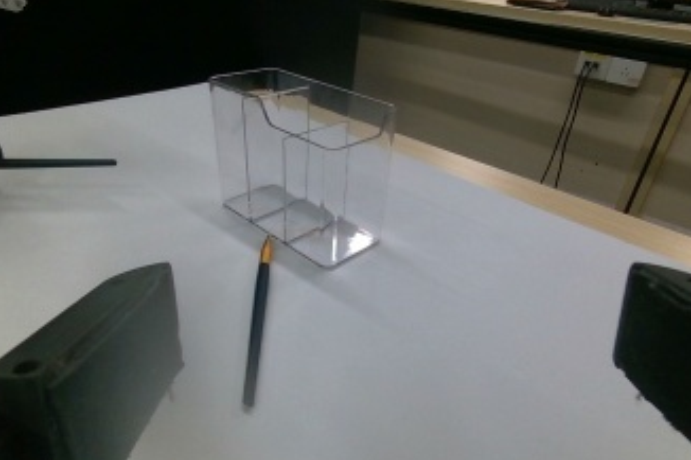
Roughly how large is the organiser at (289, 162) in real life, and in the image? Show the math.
Real size ≈ 12.5 cm
Edges: (287, 245), (305, 78)
Size in pixels = √((305 − 287)² + (245 − 78)²) = 168 px
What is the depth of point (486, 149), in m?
1.582
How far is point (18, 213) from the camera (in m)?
0.341
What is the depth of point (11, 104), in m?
0.768
